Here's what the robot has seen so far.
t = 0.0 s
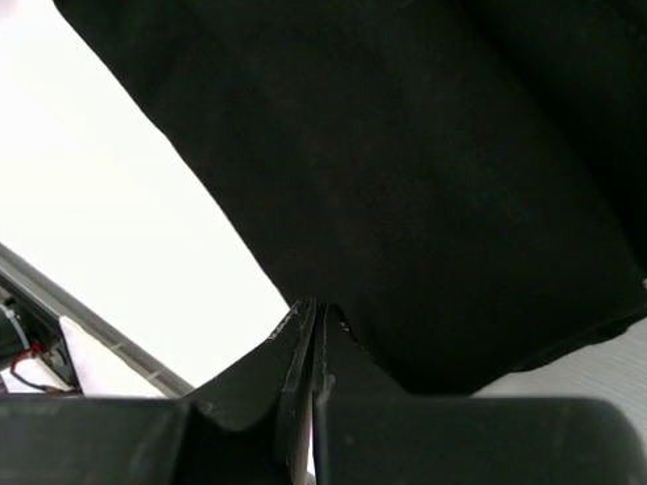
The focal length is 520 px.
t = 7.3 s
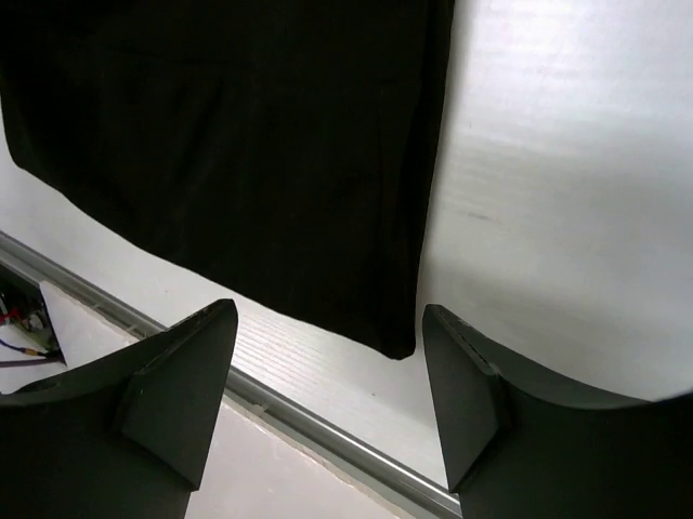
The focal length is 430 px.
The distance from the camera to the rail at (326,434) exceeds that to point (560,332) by four inches.
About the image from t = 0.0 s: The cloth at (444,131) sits five inches from the camera.
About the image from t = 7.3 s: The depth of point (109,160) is eleven inches.
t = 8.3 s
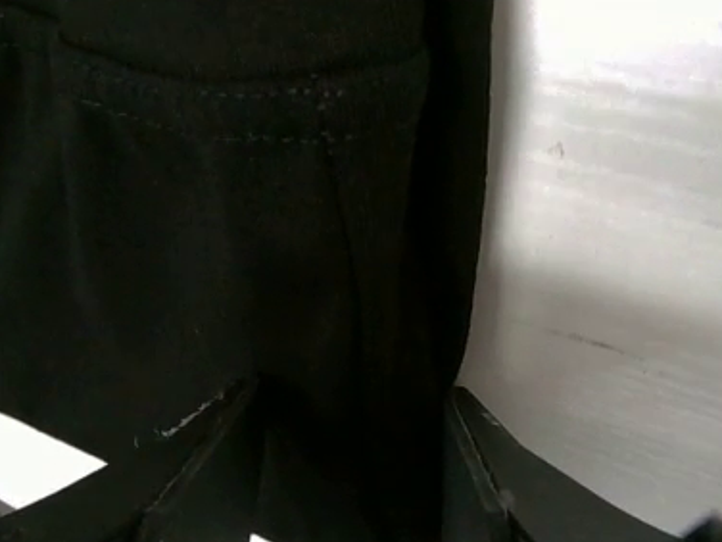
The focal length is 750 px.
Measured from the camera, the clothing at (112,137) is six inches away.
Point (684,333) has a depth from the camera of five inches.
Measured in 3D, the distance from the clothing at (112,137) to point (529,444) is four inches.
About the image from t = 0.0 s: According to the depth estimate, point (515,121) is five inches from the camera.
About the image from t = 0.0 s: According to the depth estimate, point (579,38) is five inches from the camera.
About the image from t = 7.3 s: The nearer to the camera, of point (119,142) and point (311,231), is point (311,231).
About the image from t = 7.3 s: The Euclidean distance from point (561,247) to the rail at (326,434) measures eight inches.
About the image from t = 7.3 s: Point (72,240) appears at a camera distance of fourteen inches.
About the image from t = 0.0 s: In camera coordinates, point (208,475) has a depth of two inches.
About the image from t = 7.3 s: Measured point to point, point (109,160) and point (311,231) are six inches apart.
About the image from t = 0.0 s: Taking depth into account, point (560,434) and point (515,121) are four inches apart.
